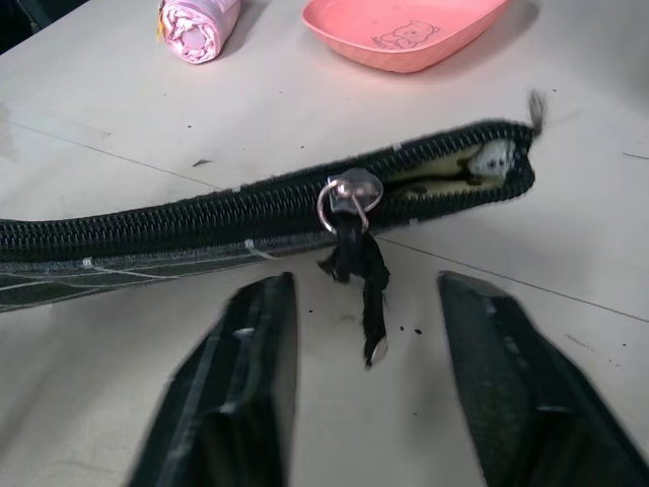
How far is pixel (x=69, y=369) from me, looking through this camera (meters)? 0.199
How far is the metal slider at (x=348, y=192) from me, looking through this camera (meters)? 0.088
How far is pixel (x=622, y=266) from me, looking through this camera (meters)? 0.165
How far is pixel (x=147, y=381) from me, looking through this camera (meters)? 0.184
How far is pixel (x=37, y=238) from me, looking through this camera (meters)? 0.103
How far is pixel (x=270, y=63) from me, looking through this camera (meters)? 0.360
